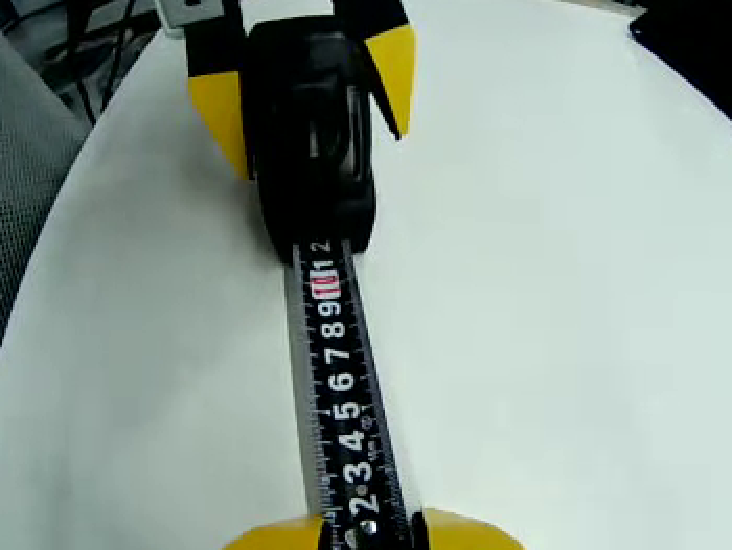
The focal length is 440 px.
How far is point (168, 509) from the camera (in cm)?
12.3
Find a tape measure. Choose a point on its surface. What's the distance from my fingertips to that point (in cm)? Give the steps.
Where the fingertips would meet: pixel (372, 511), depth ≈ 12.5 cm
Tape measure: pixel (346, 431), depth ≈ 13.2 cm
Forward = object depth − fingertip depth = 13.2 − 12.5 = 0.7 cm
Right of the fingertips ≈ -0.8 cm
Down from the fingertips ≈ -2.4 cm
Distance = √(forward² + right² + down²) = √(0.7² + (-0.8)² + (-2.4)²) = 2.6 cm
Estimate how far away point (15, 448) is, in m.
0.131
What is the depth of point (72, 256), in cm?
18.7
